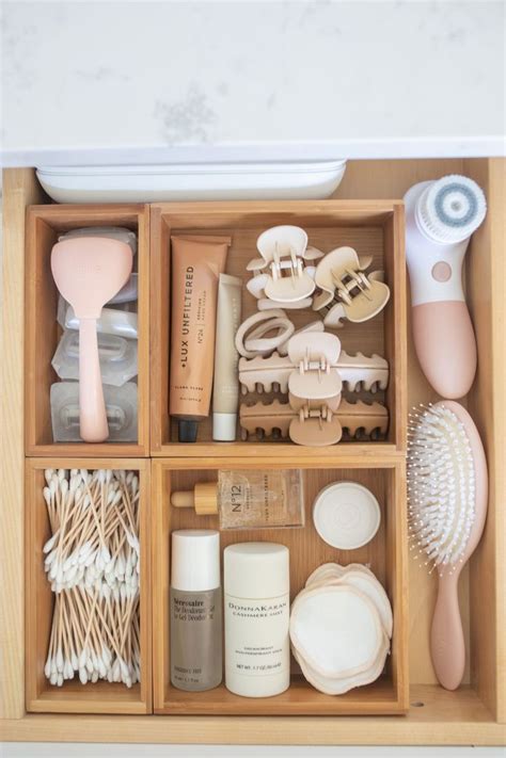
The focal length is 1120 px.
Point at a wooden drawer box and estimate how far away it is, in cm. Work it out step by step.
Position in the image: (301, 569)
Opposite edges: (154, 527), (406, 635)
Span in pixels = sqrt((406 - 154)^2 + (635 - 527)^2) = 274 px
Actual span: about 18.3 cm
Distance = focal length * actual span / span in pixels = 1120 * 18.3 / 274 = 74.8 cm
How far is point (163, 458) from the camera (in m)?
0.737
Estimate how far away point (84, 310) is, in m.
0.736
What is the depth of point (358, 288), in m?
0.757
